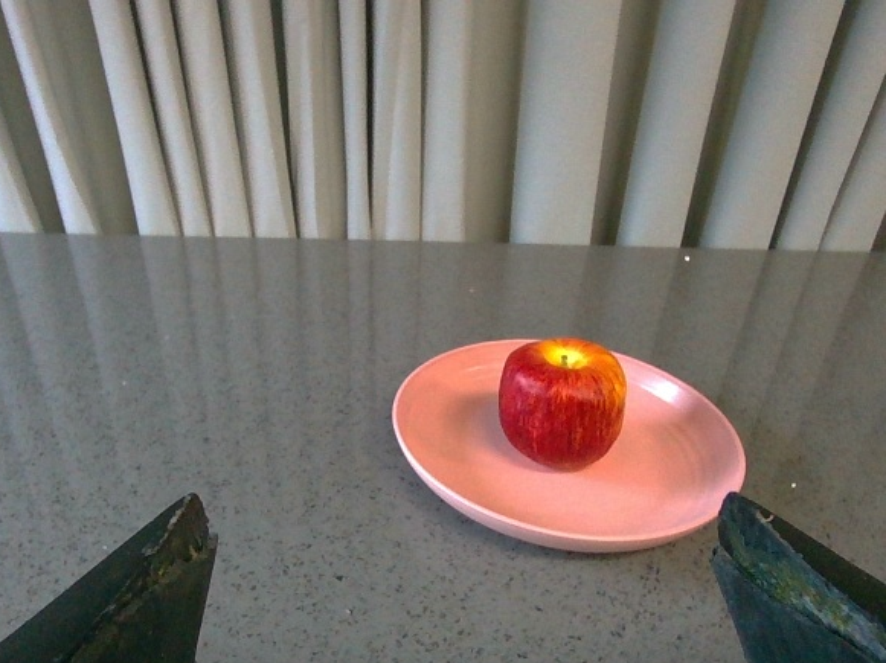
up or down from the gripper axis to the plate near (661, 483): down
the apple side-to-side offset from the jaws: right 75 millimeters
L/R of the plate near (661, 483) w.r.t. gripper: right
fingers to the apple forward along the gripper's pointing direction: 190 millimeters
